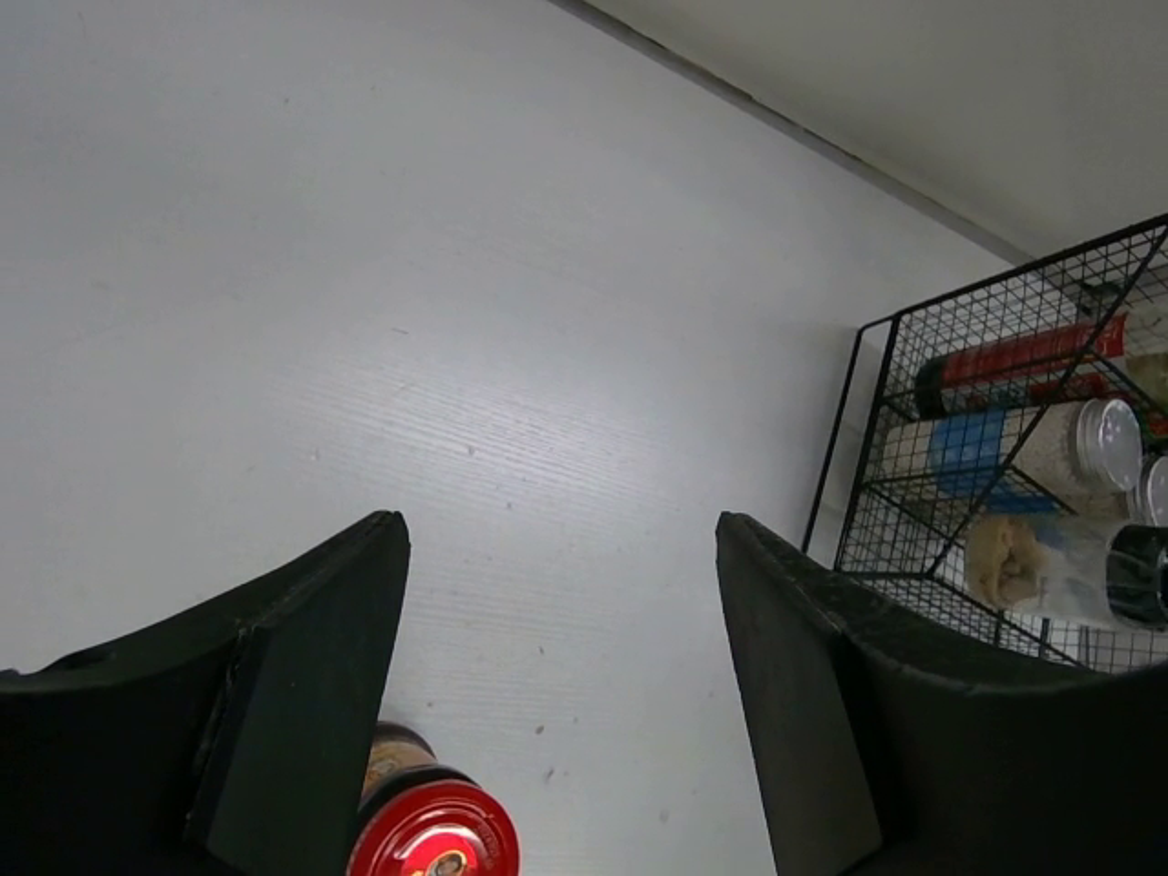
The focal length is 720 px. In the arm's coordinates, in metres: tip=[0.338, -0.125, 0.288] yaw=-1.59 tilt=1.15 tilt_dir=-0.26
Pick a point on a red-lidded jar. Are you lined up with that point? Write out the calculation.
Red-lidded jar: at (427, 822)
Where the gripper would land, going straight down: (343, 568)
Error right in the image: about 0.014 m
Error up in the image: about -0.096 m
Image right, in the arm's axes = (cos(yaw), sin(yaw)) = (cos(-1.59), sin(-1.59)) = (-0.019, -1.000)
Image up, in the arm's axes = (-sin(yaw), cos(yaw)) = (1.000, -0.019)
Move = error right * image right + error up * image up = 0.014 * (-0.019, -1.000) + (-0.096) * (1.000, -0.019) = (-0.096, -0.012) m
Goal = tip + move = (0.338, -0.125) + (-0.096, -0.012) = (0.242, -0.137) m
Distance to move = sqrt((-0.096)^2 + (-0.012)^2) = 0.097 m
Lined up (within 0.02 m)? 0.097 >= 0.02, so no
